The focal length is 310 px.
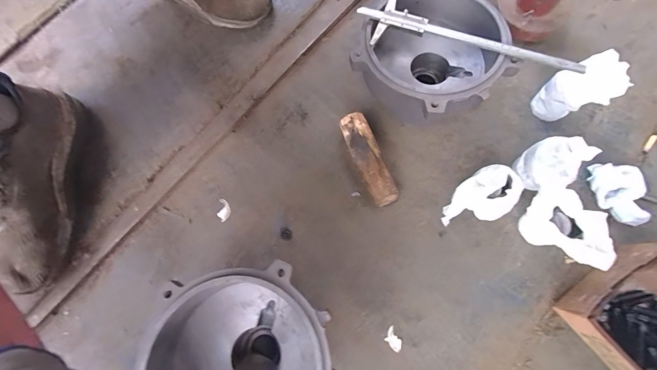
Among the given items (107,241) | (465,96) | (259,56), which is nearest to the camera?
(465,96)

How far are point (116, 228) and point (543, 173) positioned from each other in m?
0.609

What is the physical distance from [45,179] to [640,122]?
2.927 ft

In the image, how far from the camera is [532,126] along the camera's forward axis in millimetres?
495

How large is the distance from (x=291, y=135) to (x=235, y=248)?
19.8 centimetres

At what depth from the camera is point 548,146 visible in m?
0.401

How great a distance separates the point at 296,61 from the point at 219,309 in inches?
16.33

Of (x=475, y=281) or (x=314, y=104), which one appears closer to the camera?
(x=475, y=281)

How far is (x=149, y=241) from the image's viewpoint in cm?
46.5

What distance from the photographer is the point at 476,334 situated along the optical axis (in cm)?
41.0

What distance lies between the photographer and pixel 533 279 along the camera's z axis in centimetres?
42.6

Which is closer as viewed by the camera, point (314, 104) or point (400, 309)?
point (400, 309)

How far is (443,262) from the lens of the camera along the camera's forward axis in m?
0.437

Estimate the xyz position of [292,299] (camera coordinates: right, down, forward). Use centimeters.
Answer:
(-3.7, 11.9, 32.1)

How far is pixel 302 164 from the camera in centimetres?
48.9

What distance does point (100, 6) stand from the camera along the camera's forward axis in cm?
59.1

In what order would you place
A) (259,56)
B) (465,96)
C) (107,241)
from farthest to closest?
(259,56) → (107,241) → (465,96)

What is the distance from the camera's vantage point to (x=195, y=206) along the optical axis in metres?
0.477

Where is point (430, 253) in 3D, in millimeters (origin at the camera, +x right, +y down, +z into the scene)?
(146, 98, 441)

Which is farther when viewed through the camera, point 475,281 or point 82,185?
point 82,185

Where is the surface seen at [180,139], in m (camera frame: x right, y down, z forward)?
(-0.239, -0.073, 0.498)

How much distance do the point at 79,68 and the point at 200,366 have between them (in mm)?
544

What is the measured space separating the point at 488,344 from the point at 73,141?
26.50 inches
